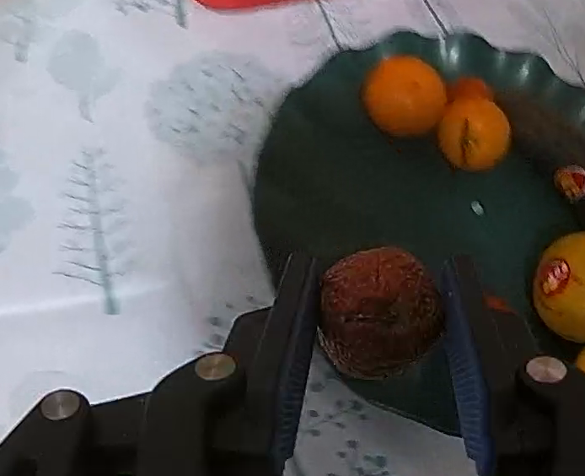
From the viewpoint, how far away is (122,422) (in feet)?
0.267

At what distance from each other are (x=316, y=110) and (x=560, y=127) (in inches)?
5.54

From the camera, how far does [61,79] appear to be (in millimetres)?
294

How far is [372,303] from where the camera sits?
10.8cm

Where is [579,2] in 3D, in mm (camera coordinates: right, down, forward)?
(251, -202, 371)

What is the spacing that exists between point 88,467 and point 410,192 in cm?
22.8

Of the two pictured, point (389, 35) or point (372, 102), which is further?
point (389, 35)

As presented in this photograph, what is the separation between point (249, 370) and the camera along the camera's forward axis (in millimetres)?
87

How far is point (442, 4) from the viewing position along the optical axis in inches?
13.82

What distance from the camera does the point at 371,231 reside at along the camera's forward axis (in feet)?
0.854

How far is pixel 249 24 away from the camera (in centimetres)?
32.4

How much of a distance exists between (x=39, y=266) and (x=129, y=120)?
0.324 ft

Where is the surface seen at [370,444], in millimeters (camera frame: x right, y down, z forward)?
(32, 94, 220)

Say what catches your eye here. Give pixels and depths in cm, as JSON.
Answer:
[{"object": "dark brown wrinkled fruit", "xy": [381, 313], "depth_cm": 10.8}, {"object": "dark green scalloped plate", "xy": [324, 176], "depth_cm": 26.8}]

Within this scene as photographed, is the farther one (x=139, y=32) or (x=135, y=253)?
(x=139, y=32)

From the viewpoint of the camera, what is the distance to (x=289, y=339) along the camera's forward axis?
9.3 cm

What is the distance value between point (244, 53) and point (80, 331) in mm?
193

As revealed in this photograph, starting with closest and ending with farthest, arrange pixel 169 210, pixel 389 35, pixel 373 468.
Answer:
1. pixel 373 468
2. pixel 169 210
3. pixel 389 35
